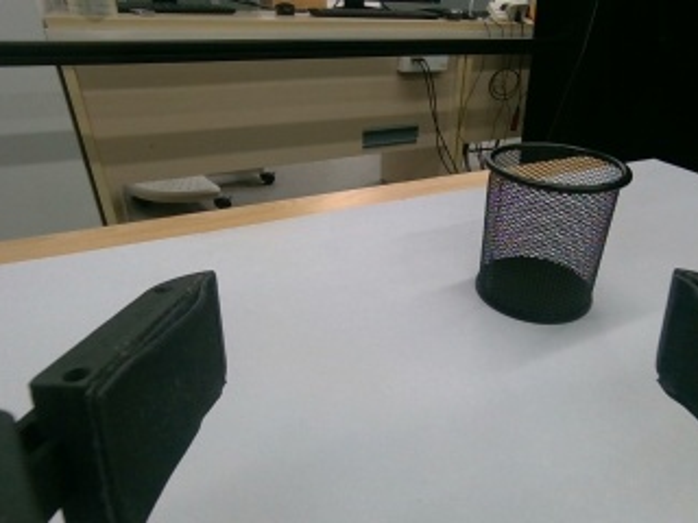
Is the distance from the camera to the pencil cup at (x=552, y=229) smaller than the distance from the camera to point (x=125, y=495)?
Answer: No.
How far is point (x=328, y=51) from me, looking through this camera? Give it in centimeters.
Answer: About 109.6 centimeters.
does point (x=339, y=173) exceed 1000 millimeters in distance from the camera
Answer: Yes.
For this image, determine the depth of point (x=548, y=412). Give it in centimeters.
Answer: About 23.7 centimeters.
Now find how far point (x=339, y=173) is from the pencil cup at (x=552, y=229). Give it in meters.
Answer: About 2.171 meters.
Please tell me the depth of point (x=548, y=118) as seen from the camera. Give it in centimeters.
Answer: About 143.9 centimeters.
